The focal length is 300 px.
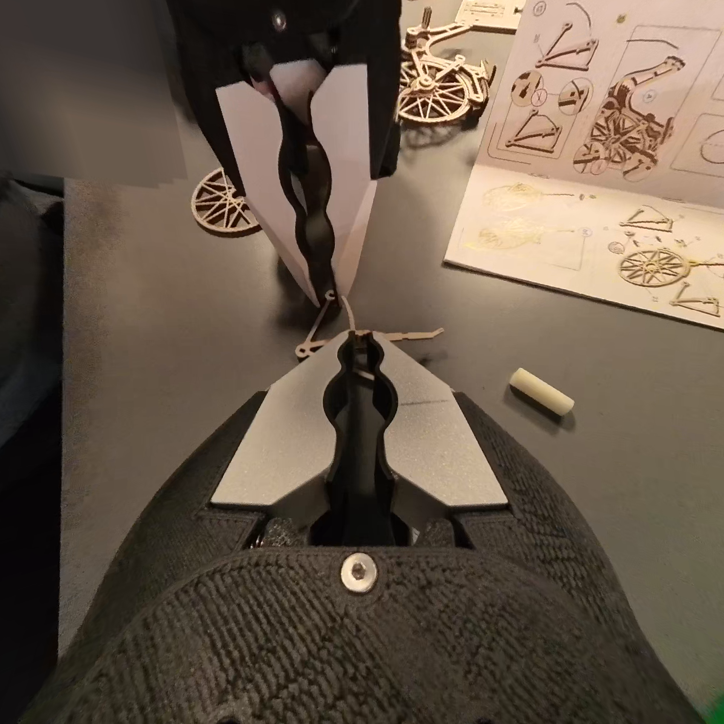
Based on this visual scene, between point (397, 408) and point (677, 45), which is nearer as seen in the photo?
point (397, 408)

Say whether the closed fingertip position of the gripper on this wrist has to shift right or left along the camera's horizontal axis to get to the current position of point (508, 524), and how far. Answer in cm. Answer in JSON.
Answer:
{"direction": "right", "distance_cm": 3.0}

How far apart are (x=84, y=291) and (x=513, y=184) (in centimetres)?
28.6

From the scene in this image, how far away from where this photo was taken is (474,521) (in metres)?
0.061

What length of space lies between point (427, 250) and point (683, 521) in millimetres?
177

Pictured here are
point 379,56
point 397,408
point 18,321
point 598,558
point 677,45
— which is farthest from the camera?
point 18,321

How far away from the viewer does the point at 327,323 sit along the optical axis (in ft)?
0.570

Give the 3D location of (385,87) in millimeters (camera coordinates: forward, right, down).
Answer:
(125, 10, -113)

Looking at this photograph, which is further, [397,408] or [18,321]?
[18,321]

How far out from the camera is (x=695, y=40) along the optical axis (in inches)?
6.35

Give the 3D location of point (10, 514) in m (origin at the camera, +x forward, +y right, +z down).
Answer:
(0.232, -0.268, 0.116)

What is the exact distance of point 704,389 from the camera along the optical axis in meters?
0.147

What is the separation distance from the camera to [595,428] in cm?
14.4

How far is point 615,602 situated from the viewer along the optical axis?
1.96 inches

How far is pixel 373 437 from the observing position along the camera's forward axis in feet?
0.489

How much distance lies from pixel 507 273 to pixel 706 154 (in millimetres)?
135

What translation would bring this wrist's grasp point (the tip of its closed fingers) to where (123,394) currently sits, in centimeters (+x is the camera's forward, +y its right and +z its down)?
(1.2, -12.9, 3.1)

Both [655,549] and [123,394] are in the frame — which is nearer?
[655,549]

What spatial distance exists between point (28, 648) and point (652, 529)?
1.229ft

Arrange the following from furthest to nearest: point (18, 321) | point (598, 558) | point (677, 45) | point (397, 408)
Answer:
1. point (18, 321)
2. point (677, 45)
3. point (397, 408)
4. point (598, 558)

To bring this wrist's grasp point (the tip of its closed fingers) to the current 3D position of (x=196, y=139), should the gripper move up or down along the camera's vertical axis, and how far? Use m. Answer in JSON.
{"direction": "up", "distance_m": 0.163}

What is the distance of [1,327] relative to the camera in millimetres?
213

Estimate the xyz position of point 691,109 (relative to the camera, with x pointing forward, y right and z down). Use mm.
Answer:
(171, 186, -142)

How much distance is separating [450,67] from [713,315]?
0.239m

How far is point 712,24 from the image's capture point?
158 mm

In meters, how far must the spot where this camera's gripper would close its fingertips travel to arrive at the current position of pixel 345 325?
0.022

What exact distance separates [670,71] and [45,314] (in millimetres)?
445
